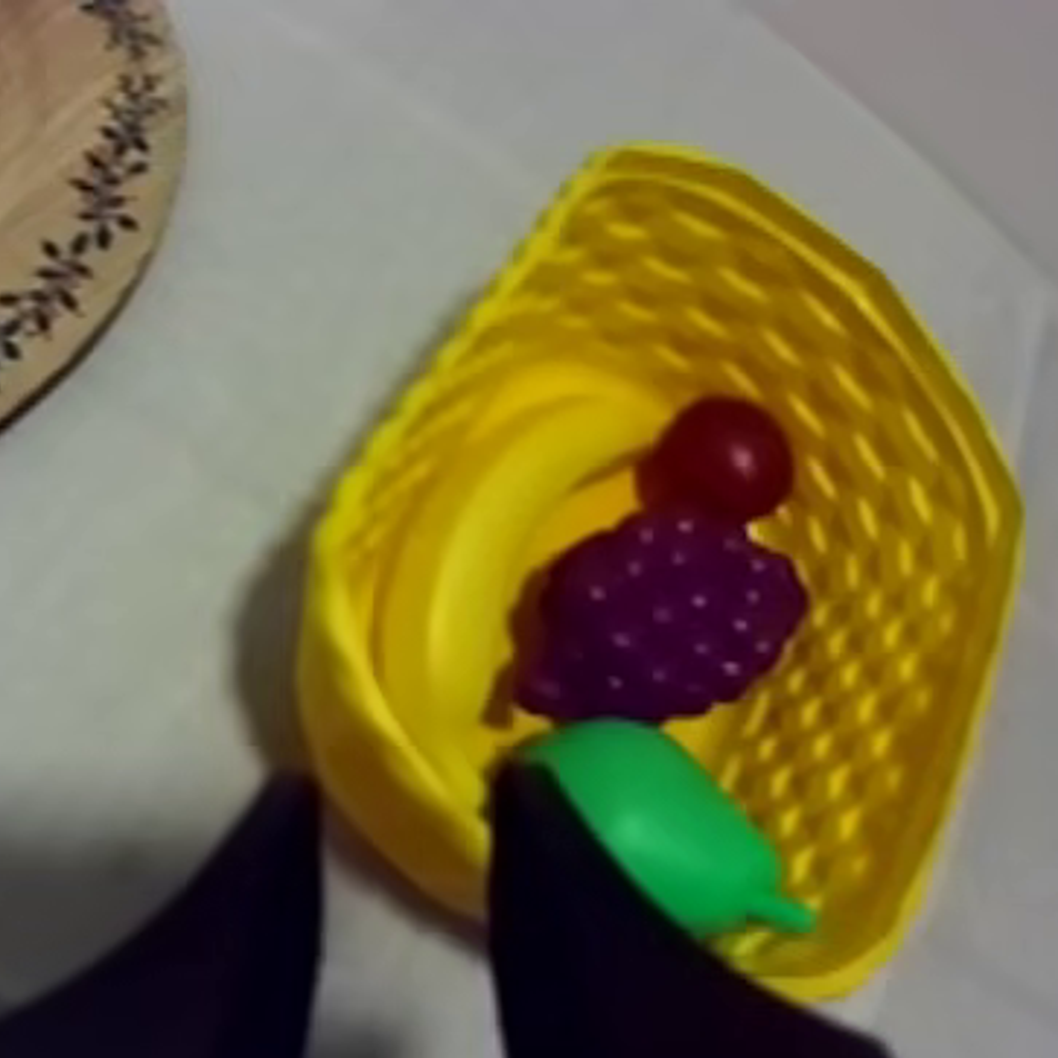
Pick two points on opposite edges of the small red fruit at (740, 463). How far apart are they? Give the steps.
True size ≈ 4.9 cm
Edge pixels: (653, 444), (793, 475)
Apparent size = sqrt((793 - 653)^2 + (475 - 444)^2) = 143 px
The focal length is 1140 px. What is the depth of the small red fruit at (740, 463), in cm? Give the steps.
Distance from the camera = focal length * true size / apparent size = 1140 * 4.9 / 143 = 39.1 cm
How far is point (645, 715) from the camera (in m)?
0.328
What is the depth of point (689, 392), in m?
0.395
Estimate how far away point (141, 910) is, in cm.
28.8
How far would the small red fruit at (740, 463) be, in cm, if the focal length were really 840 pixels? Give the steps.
Distance from the camera = focal length * true size / apparent size = 840 * 4.9 / 143 = 28.8 cm
